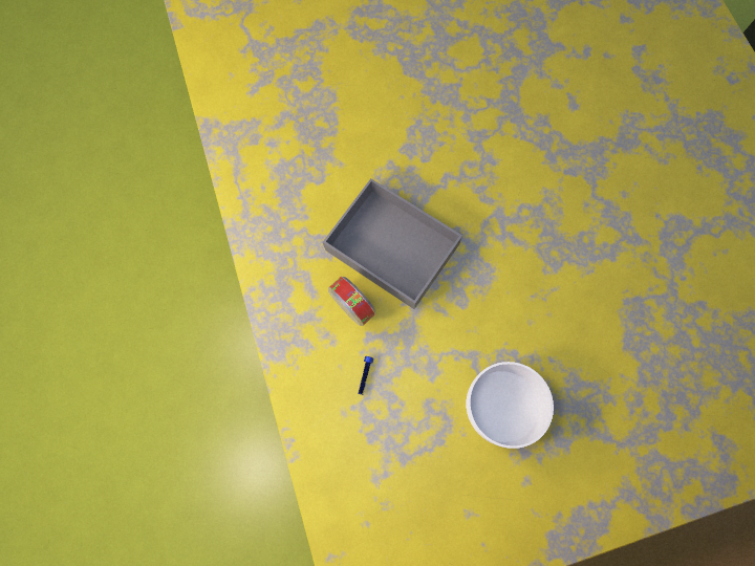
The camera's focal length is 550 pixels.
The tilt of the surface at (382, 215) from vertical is 90 degrees.
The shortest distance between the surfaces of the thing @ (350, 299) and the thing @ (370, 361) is 2.0 inches.
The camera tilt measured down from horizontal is 74 degrees.
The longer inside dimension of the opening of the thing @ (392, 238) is 7.1 inches.
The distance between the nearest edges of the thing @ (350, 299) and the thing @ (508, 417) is 7.4 inches.
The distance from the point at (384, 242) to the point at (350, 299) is 6.1 inches.
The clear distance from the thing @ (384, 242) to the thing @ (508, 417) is 5.9 inches.
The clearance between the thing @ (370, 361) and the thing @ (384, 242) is 4.2 inches.
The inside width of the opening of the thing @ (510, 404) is 4.8 inches.
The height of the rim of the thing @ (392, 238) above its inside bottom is 1.6 inches.
